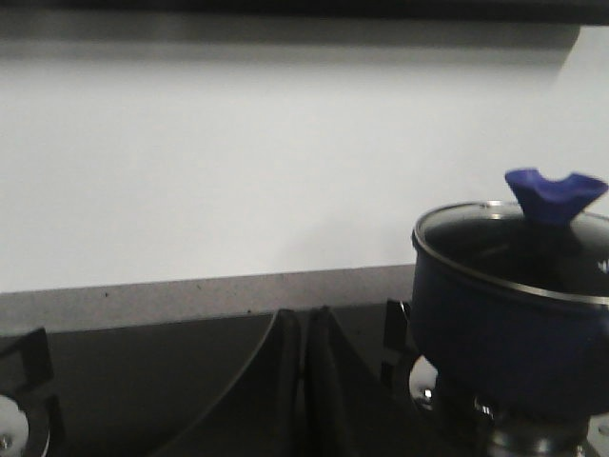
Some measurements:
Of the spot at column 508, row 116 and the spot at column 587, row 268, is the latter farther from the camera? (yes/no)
No.
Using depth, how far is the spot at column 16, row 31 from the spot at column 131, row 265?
26.1 cm.
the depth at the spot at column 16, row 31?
44.3 cm.
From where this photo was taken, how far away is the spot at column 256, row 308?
50.8 cm.
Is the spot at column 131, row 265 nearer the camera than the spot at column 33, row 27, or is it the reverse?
The spot at column 33, row 27.
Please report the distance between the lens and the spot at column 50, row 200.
50.0 cm.
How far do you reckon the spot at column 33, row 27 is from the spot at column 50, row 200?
17.1 cm.
